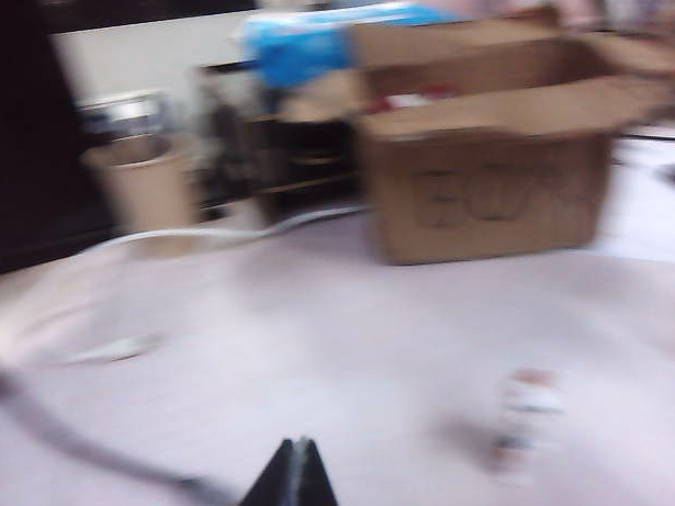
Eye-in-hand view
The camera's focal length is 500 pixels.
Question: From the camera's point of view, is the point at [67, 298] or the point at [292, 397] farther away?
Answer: point at [67, 298]

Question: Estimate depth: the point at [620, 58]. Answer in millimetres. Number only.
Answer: 350

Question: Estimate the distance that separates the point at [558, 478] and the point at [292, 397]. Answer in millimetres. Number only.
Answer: 146

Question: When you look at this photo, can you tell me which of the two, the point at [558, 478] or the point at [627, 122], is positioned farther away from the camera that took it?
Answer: point at [627, 122]

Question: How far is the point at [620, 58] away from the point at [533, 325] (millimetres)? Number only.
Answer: 199

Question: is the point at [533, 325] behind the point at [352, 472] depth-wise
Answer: Yes.

